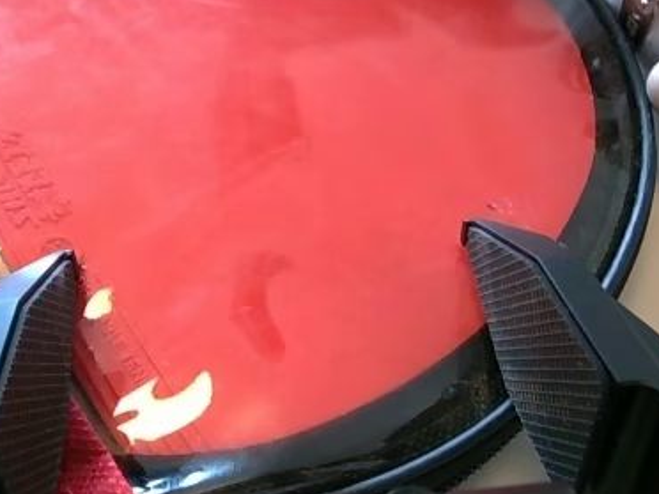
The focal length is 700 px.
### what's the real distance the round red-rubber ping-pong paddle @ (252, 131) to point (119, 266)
Approx. 1.5 inches.

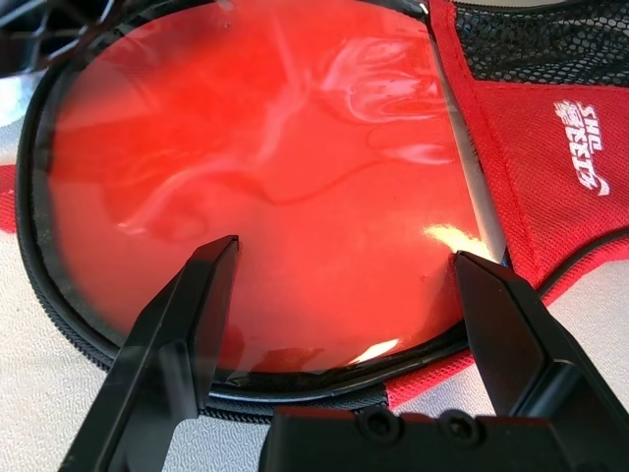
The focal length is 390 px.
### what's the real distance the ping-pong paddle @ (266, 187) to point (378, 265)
Approx. 1.9 inches.

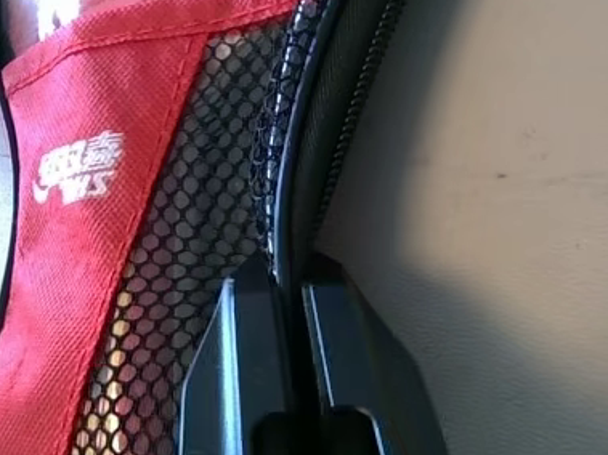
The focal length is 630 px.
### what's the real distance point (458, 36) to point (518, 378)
Approx. 2.7 inches.

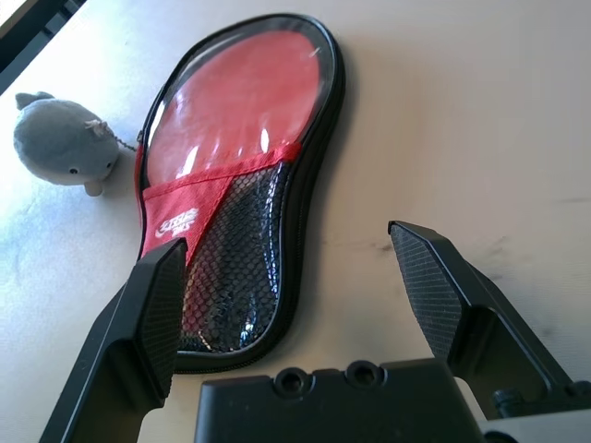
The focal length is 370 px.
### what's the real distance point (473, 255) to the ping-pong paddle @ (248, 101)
Approx. 7.1 inches.

